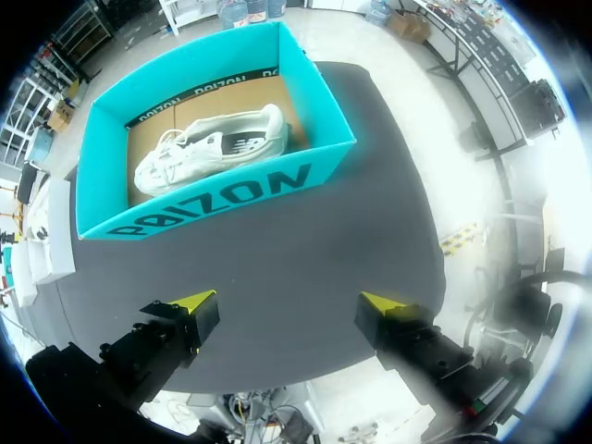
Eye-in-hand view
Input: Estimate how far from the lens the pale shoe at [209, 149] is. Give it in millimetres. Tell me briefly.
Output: Around 238 mm.
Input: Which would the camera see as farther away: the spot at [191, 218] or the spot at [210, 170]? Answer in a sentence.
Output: The spot at [191, 218] is deeper.
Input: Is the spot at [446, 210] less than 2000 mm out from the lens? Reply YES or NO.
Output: YES
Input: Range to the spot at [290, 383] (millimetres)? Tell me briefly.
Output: Maybe 310 mm.
